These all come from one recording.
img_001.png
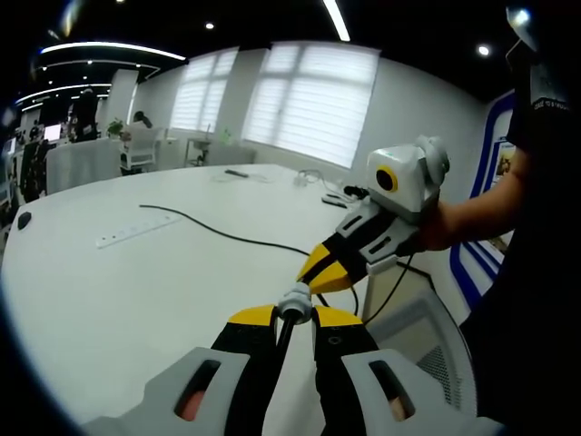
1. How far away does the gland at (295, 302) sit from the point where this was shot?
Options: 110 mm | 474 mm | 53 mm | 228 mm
110 mm
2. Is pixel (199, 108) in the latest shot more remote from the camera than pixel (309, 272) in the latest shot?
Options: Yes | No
Yes
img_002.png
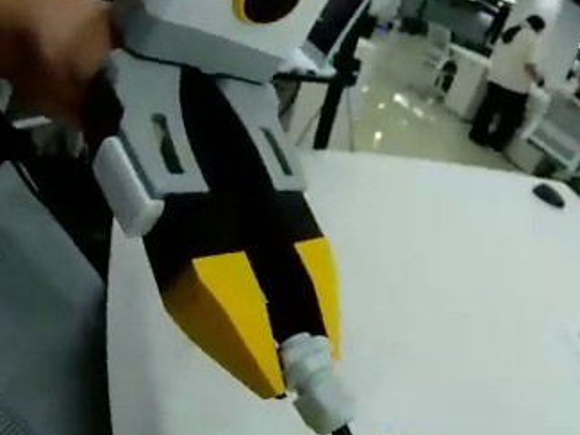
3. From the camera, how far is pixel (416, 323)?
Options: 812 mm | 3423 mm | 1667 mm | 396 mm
396 mm
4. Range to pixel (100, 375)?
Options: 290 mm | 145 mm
290 mm
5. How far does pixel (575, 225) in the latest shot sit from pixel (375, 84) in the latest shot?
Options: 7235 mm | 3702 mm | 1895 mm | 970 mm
3702 mm
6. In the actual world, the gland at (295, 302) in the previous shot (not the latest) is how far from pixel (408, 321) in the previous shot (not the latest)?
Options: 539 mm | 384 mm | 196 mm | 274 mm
274 mm
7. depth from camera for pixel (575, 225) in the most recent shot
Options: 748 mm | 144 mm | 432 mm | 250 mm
748 mm
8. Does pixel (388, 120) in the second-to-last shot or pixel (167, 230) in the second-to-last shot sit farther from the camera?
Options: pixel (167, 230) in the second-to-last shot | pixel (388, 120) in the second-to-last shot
pixel (388, 120) in the second-to-last shot
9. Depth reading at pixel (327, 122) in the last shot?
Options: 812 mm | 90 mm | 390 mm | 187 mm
812 mm
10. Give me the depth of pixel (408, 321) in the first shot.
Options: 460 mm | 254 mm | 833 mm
254 mm
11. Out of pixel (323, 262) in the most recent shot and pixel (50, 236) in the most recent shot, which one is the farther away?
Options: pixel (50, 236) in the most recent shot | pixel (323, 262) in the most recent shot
pixel (50, 236) in the most recent shot
